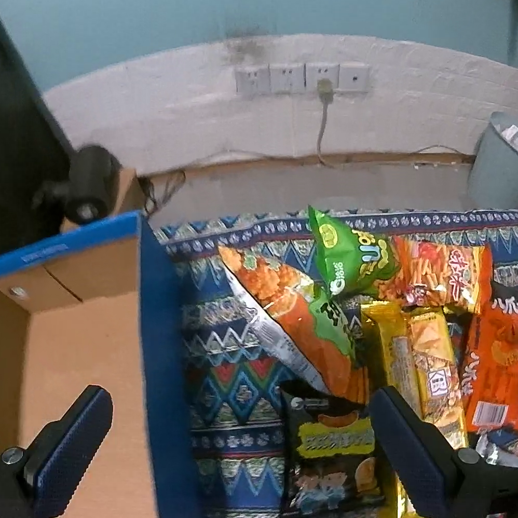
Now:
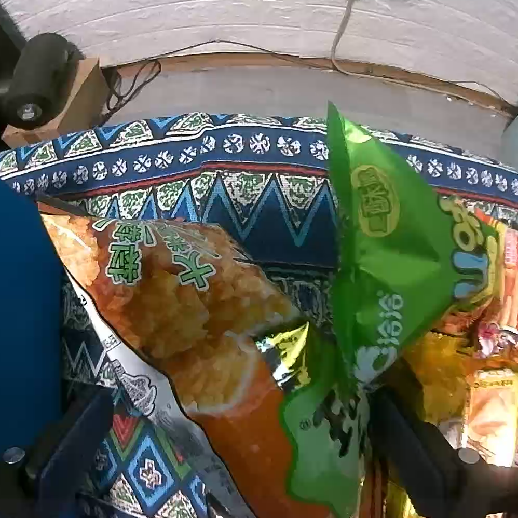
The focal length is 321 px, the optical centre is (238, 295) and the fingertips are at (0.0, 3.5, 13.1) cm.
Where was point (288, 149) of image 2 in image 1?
[295, 228]
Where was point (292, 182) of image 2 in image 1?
[299, 243]
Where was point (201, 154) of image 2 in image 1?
[254, 235]
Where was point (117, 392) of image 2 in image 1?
[221, 355]
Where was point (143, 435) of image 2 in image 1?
[239, 371]
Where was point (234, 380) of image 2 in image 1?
[290, 303]
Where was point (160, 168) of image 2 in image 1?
[233, 243]
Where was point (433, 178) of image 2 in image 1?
[371, 229]
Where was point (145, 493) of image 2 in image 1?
[240, 408]
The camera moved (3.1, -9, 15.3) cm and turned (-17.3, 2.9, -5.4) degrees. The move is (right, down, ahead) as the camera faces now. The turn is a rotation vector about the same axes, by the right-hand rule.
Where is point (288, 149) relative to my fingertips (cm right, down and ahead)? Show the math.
Same point in image 1: (295, 228)
Lens distortion: too large to triangulate
Depth ≈ 15.5 cm
Right of the camera ≈ 2.6 cm
Down from the camera ≈ -7.6 cm
Offset = (right, down, depth) − fingertips = (2.6, -7.6, 15.5) − (0.0, 3.5, 13.1) = (2.6, -11.1, 2.4) cm
Is that point where the fingertips would close? no
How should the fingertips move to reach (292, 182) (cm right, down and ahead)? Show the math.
Same point in image 1: (299, 243)
Lens distortion: too large to triangulate
Depth ≈ 15.4 cm
Right of the camera ≈ 2.7 cm
Down from the camera ≈ -5.7 cm
Offset = (right, down, depth) − fingertips = (2.7, -5.7, 15.4) − (0.0, 3.5, 13.1) = (2.7, -9.2, 2.3) cm
Is that point where the fingertips would close? no
